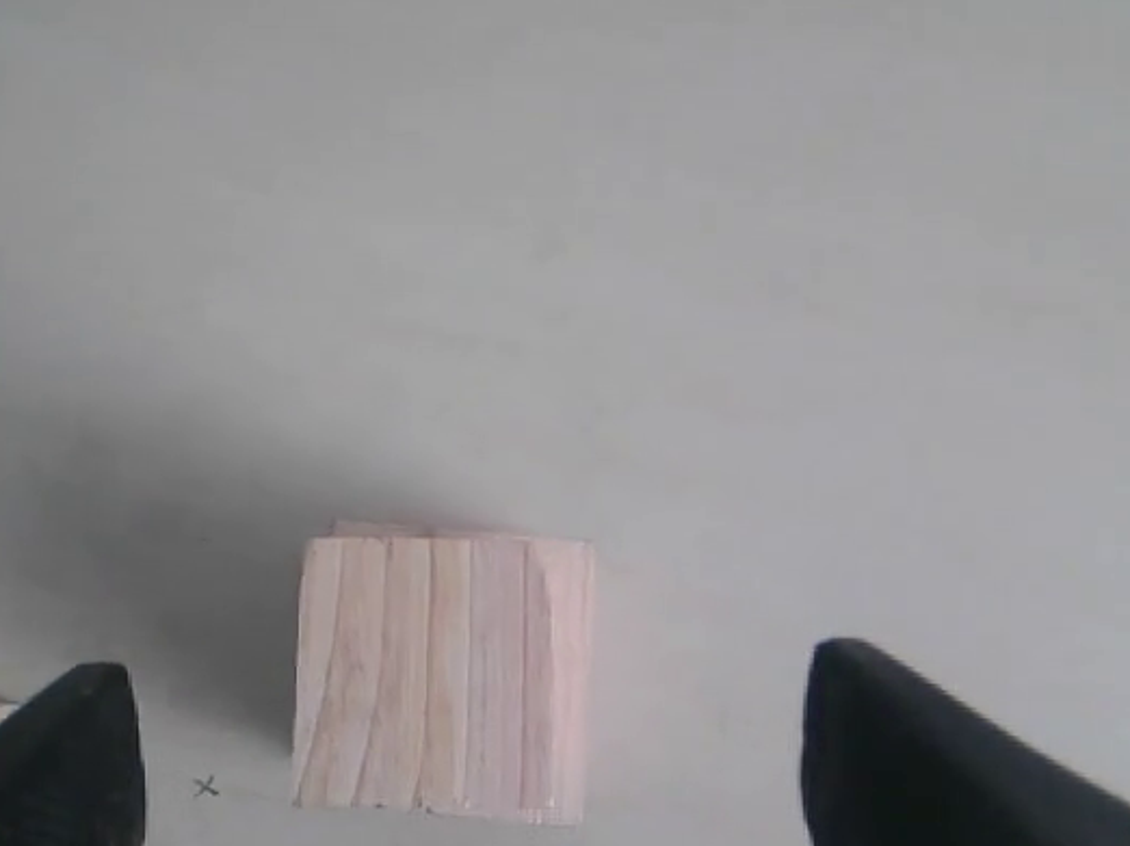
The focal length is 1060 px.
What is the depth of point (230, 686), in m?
0.39
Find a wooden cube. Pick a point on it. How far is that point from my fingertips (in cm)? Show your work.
Where the fingertips would meet: at (468, 735), depth: about 12.0 cm
Wooden cube: at (444, 643), depth: about 24.7 cm
Ahead = object depth - fingertip depth = 24.7 - 12.0 = 12.7 cm
Right of the fingertips: about -0.4 cm
Down from the fingertips: about 1.5 cm
Straight-line distance = sqrt(ahead^2 + right^2 + down^2) = sqrt(12.7^2 + (-0.4)^2 + 1.5^2) = 12.8 cm
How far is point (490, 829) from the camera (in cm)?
37.1
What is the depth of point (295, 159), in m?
0.42
